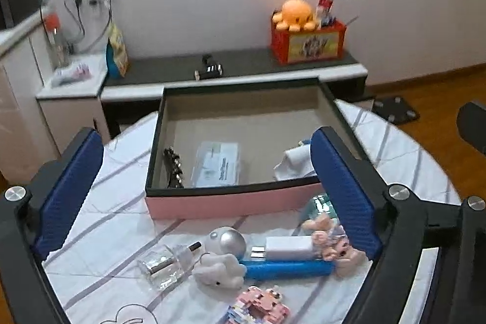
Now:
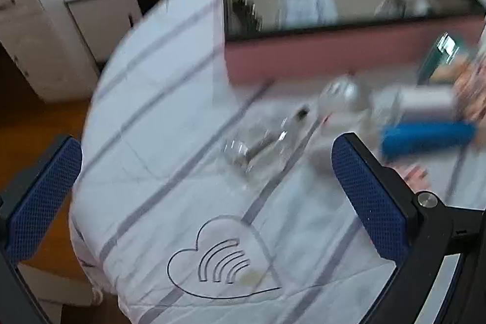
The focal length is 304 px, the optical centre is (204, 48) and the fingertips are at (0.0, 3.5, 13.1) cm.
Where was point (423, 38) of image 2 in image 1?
[305, 193]
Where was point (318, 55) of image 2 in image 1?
[217, 205]
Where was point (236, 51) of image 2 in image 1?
[154, 201]
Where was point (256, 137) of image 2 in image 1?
[162, 258]
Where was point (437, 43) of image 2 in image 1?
[315, 198]
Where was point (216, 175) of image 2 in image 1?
[133, 278]
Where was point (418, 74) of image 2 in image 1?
[298, 220]
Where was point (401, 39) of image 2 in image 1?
[286, 195]
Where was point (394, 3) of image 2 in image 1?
[288, 164]
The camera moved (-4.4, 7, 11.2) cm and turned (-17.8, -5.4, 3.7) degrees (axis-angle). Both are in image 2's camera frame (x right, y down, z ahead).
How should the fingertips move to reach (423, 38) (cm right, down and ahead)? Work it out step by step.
Match in image 1: (305, 193)
Lens distortion: too large to triangulate
Depth ≈ 22.7 cm
Right of the camera ≈ 20.2 cm
Down from the camera ≈ -0.9 cm
From the fingertips = (right, down, depth) - fingertips = (20.2, -0.9, 22.7) - (0.0, 3.5, 13.1) = (20.2, -4.4, 9.6) cm
Would the fingertips close on that exact spot? no
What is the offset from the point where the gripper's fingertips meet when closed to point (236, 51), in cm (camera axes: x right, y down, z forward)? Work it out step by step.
Match in image 1: (154, 201)
Lens distortion: too large to triangulate
Depth ≈ 24.8 cm
Right of the camera = (x - centre x) * depth / focal length = (236 - 204) * 24.8 / 304 = 2.6 cm
Down from the camera = (y - centre y) * depth / focal length = (51 - 48) * 24.8 / 304 = 0.2 cm
From the fingertips = (right, down, depth) - fingertips = (2.6, 0.2, 24.8) - (0.0, 3.5, 13.1) = (2.6, -3.3, 11.7) cm
Would the fingertips close on that exact spot? no
